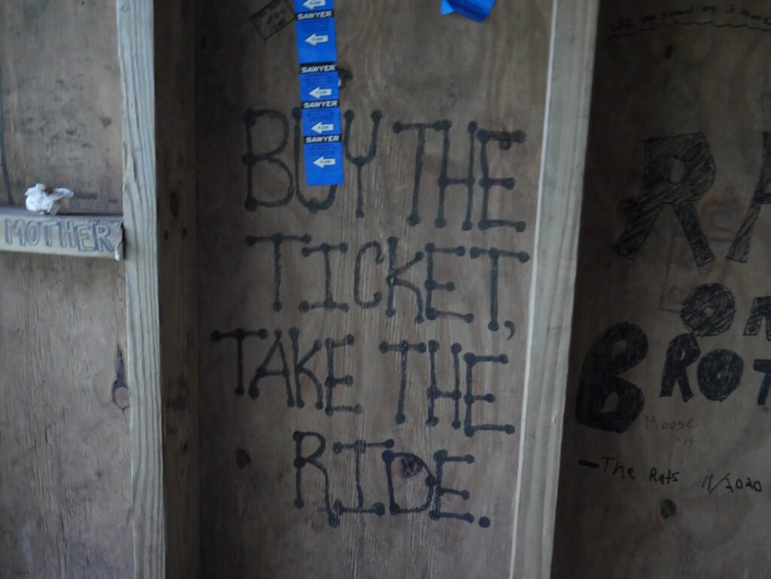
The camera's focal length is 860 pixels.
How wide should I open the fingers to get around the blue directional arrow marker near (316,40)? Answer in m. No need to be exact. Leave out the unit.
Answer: 0.04
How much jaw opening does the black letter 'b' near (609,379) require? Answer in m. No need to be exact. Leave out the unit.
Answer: 0.07
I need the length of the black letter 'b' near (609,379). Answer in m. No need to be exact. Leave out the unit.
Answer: 0.12
